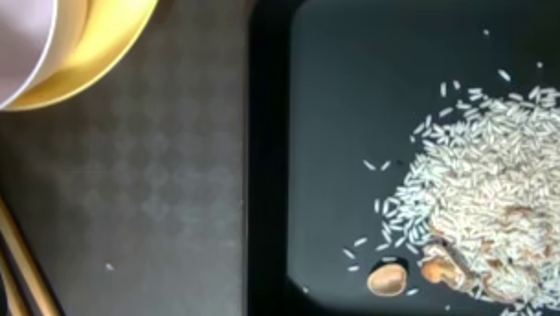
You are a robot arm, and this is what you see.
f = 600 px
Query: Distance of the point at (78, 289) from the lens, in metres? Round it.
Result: 0.33
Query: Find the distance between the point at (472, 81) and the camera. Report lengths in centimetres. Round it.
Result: 26
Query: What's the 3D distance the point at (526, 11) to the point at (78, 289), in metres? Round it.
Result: 0.27
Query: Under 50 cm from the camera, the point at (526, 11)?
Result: Yes
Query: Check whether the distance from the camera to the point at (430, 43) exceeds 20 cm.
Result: Yes
